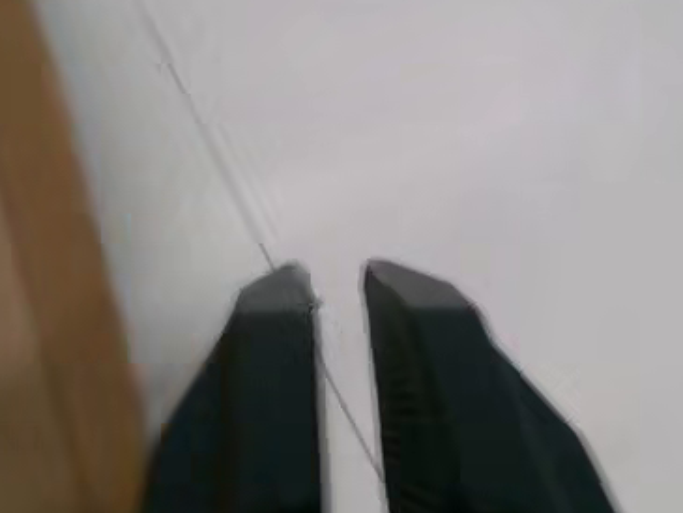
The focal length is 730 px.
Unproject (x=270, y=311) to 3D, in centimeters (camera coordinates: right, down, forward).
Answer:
(-0.8, 0.6, 7.6)

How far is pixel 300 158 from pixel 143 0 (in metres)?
0.067

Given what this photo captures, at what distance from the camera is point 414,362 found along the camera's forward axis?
75mm

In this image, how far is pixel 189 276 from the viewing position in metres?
0.192

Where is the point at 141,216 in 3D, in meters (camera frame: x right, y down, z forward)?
(-0.053, -0.011, 0.190)

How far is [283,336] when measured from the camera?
7.3 centimetres

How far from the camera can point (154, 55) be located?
0.207 m

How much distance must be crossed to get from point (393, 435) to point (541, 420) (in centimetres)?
1.8

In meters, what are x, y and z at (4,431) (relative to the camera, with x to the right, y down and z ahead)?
(-0.076, 0.040, 0.162)

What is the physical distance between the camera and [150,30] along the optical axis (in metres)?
0.209

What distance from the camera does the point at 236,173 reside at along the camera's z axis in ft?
0.679

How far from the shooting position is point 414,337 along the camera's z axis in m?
0.076

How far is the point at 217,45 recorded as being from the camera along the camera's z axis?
21.8cm

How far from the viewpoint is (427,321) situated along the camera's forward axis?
77 millimetres
